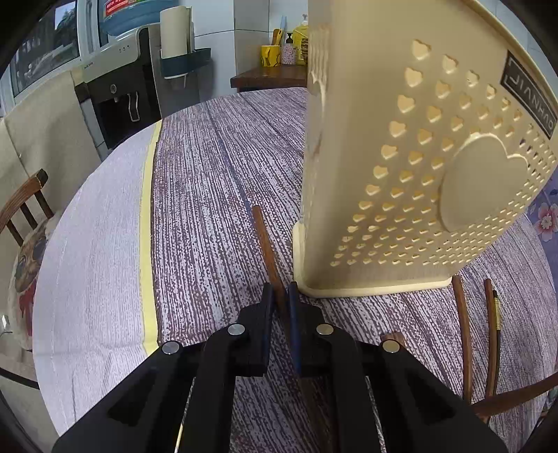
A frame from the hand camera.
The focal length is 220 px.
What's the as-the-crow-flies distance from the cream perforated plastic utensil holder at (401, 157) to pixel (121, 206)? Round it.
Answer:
approx. 9 in
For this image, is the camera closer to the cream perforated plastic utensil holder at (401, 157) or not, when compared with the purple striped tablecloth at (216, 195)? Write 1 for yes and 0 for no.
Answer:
1
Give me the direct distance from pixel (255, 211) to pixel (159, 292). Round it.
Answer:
approx. 4 in
